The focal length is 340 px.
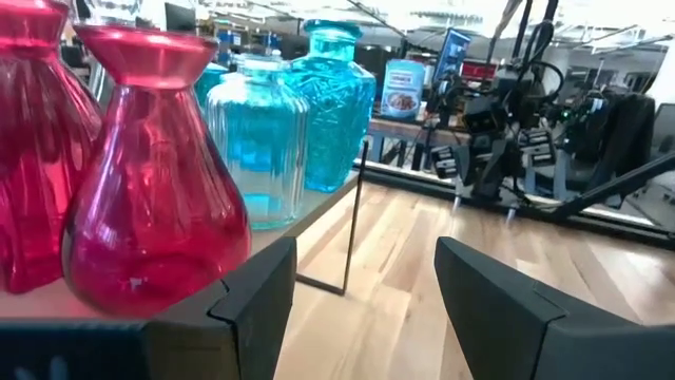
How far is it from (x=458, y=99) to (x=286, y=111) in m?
1.80

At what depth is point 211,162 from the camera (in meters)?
0.13

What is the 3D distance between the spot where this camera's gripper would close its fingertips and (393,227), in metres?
0.48

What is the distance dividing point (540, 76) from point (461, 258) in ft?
1.92

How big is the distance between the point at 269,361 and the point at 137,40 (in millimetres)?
96

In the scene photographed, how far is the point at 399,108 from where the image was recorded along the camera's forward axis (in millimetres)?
1971

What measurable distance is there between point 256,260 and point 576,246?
668mm

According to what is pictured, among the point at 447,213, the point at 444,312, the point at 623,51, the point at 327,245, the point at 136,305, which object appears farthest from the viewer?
the point at 623,51

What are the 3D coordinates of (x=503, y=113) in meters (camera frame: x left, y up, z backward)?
(-0.250, 0.121, -0.518)

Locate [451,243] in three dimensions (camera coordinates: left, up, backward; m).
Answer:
(-0.033, -0.015, -0.099)

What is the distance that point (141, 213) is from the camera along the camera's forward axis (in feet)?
0.38

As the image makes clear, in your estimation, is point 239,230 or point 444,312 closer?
point 239,230

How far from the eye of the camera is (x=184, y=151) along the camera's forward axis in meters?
0.12

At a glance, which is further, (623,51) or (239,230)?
(623,51)

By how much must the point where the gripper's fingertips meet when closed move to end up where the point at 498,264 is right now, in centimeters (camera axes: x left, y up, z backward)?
(-2.9, 0.1, 2.5)

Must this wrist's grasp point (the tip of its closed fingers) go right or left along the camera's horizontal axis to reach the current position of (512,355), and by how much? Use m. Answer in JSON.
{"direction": "right", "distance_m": 0.025}

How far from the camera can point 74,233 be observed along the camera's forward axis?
12.0 centimetres

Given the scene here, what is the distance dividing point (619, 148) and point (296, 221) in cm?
241.7

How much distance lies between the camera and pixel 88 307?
0.428ft

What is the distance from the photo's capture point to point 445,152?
0.58 m

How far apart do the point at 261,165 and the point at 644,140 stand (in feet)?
8.48

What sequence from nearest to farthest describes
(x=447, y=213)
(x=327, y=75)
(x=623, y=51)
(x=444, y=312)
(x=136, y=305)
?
(x=136, y=305) → (x=327, y=75) → (x=444, y=312) → (x=447, y=213) → (x=623, y=51)

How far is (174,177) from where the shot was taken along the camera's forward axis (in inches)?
4.69

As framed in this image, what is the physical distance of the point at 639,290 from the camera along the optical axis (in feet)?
1.56

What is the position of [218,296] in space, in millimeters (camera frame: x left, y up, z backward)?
(23, -20, -66)

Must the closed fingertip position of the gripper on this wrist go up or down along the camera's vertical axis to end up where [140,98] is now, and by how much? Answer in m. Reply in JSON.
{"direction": "up", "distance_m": 0.049}

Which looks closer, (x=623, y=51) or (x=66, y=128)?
(x=66, y=128)
